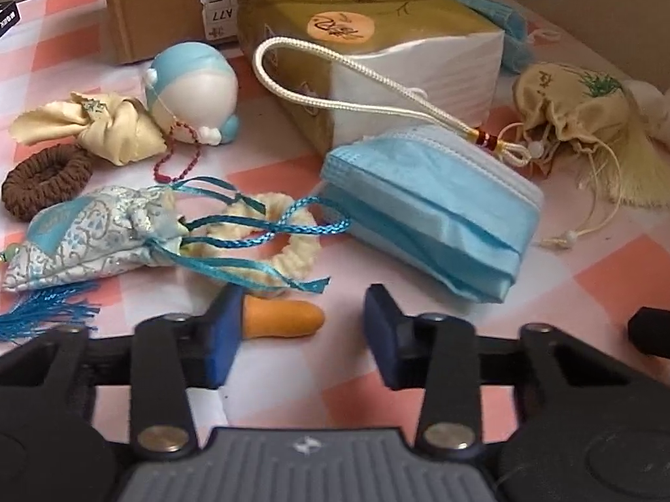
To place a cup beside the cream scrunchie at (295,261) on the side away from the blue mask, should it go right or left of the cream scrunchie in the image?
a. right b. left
b.
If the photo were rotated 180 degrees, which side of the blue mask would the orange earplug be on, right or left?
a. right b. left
a.
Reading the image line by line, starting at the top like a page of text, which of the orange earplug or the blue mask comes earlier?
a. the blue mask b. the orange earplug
a.
